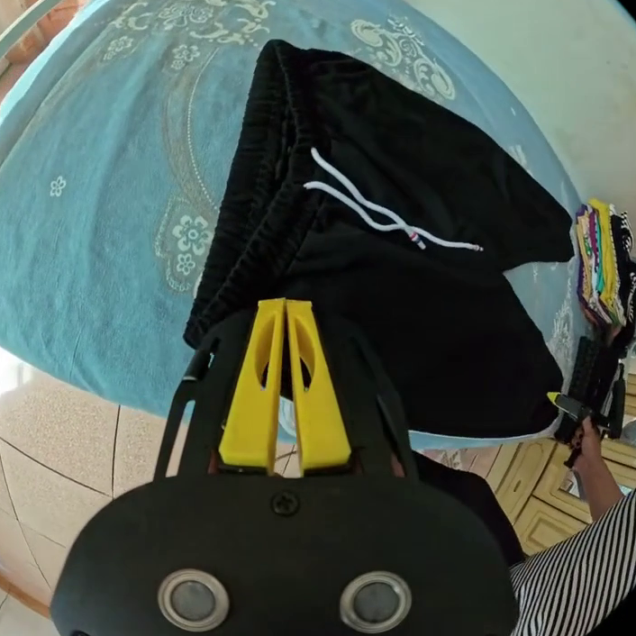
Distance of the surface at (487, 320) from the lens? 48.5 cm.
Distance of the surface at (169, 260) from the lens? 28.9 cm.
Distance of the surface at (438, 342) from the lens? 43.5 cm.
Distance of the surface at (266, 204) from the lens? 31.6 cm.
